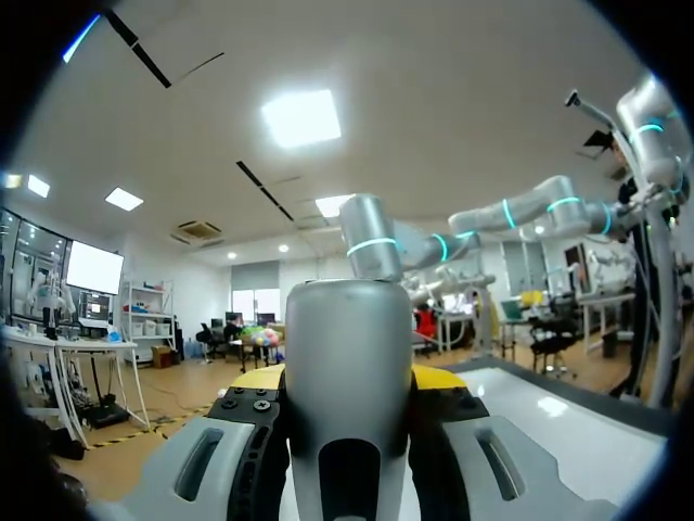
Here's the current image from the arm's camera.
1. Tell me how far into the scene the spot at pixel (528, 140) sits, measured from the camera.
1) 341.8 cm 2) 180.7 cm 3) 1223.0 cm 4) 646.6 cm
2)
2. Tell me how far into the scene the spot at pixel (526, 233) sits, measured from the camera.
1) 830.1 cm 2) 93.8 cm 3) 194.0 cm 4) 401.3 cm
4)
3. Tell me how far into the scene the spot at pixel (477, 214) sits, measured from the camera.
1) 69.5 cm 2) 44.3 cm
1)
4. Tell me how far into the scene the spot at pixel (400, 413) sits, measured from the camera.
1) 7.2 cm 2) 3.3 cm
1)
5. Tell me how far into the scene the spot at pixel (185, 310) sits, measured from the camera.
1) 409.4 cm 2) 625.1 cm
1)
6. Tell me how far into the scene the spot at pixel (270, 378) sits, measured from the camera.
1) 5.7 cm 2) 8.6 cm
2)
